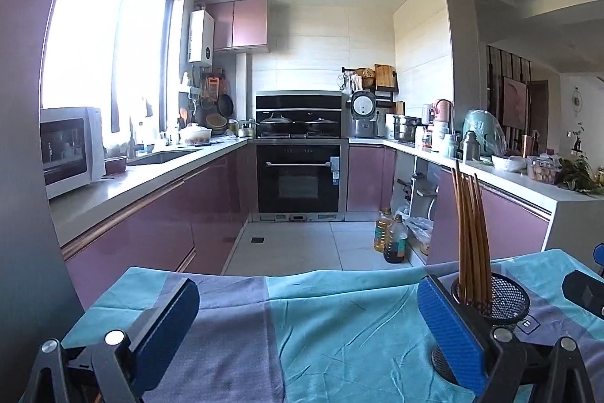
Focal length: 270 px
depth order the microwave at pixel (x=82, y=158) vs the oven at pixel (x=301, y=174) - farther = the oven
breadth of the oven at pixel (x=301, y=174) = 0.80 meters
